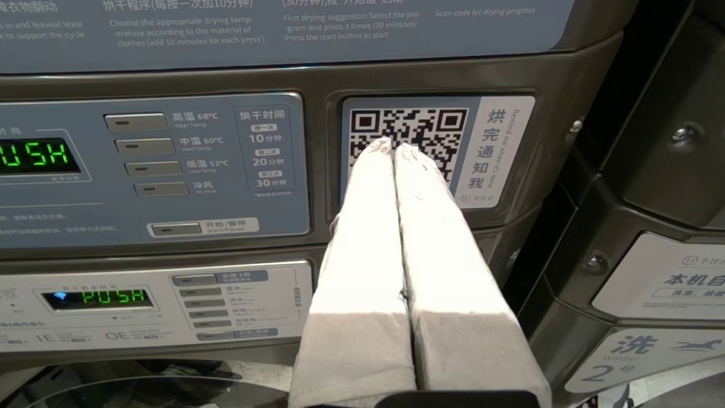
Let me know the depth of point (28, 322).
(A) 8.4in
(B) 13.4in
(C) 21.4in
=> (B)
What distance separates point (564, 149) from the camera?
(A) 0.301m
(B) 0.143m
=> (A)
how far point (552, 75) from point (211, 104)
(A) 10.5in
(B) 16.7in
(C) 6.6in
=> (C)
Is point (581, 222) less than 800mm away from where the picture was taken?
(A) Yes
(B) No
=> (A)
